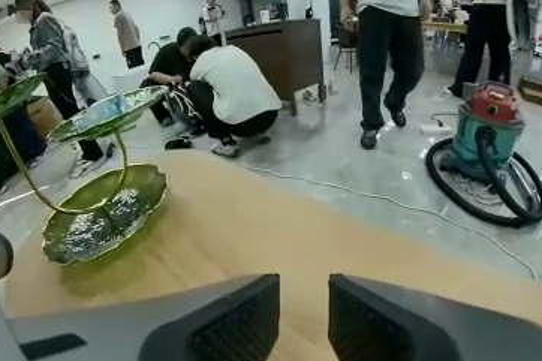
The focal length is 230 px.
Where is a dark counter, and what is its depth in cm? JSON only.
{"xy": [283, 54], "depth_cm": 160.3}
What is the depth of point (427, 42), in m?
2.93
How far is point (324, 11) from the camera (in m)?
3.79
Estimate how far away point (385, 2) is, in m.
1.03
